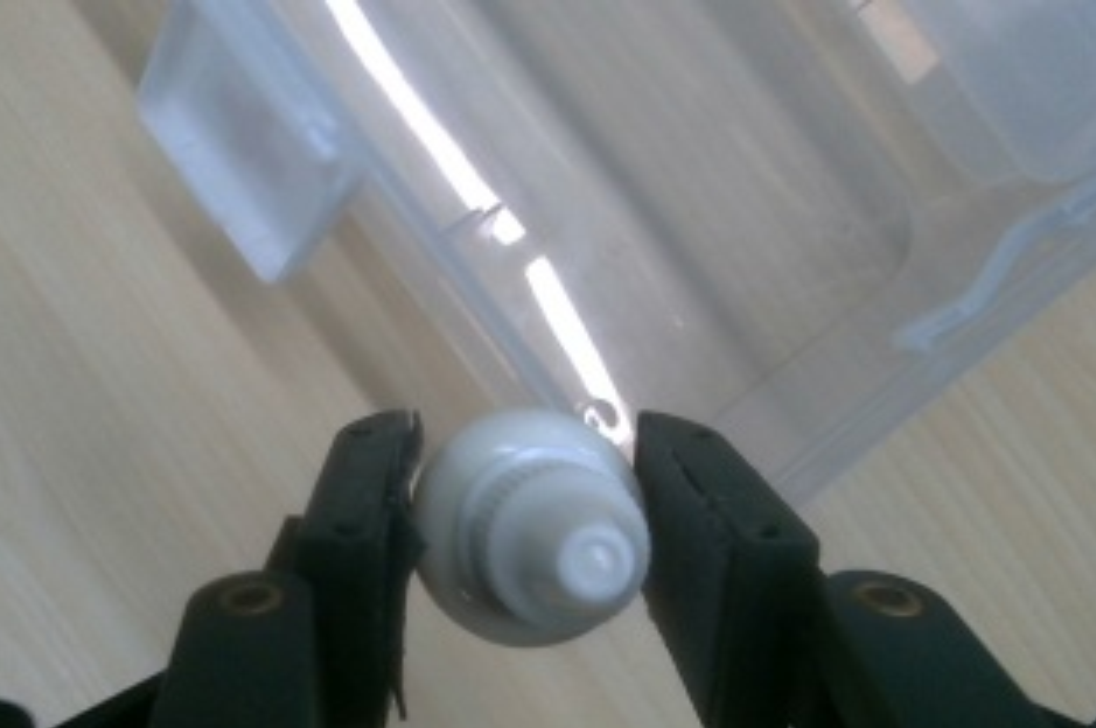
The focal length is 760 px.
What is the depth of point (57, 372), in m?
0.264
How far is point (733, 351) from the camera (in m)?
0.283
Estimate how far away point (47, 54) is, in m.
0.270
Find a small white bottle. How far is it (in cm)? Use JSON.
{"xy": [530, 523], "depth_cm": 7.8}
